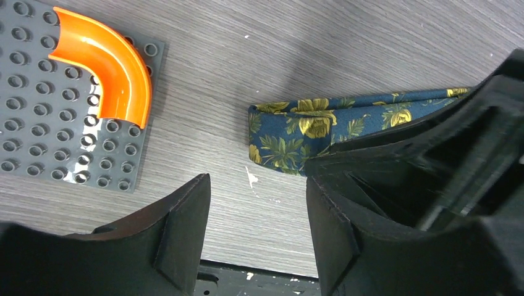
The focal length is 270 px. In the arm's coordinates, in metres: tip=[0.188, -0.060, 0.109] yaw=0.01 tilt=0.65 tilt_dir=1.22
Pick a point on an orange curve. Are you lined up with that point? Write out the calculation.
Orange curve: at (93, 49)
Spot straight below the gripper: (231, 140)
Error right in the image: about -0.093 m
Error up in the image: about 0.075 m
Image right, in the arm's axes = (cos(yaw), sin(yaw)) = (cos(0.01), sin(0.01)) = (1.000, 0.010)
Image up, in the arm's axes = (-sin(yaw), cos(yaw)) = (-0.010, 1.000)
Move = error right * image right + error up * image up = -0.093 * (1.000, 0.010) + 0.075 * (-0.010, 1.000) = (-0.094, 0.074) m
Target = tip + move = (0.188, -0.060) + (-0.094, 0.074) = (0.094, 0.014) m
Distance to move = sqrt((-0.094)^2 + 0.074^2) = 0.120 m
Lined up (within 0.02 m)? 0.120 >= 0.02, so no
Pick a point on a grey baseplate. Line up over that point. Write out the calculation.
Grey baseplate: at (64, 146)
Spot straight below the gripper: (231, 140)
Error right in the image: about -0.130 m
Error up in the image: about 0.005 m (measured in the arm's xy plane; from this camera angle, the point appears below the landing spot)
Image right, in the arm's axes = (cos(yaw), sin(yaw)) = (cos(0.01), sin(0.01)) = (1.000, 0.010)
Image up, in the arm's axes = (-sin(yaw), cos(yaw)) = (-0.010, 1.000)
Move = error right * image right + error up * image up = -0.130 * (1.000, 0.010) + 0.005 * (-0.010, 1.000) = (-0.130, 0.004) m
Target = tip + move = (0.188, -0.060) + (-0.130, 0.004) = (0.058, -0.056) m
Distance to move = sqrt((-0.130)^2 + 0.004^2) = 0.130 m
Lined up before the move (within 0.02 m)? 0.130 >= 0.02, so no
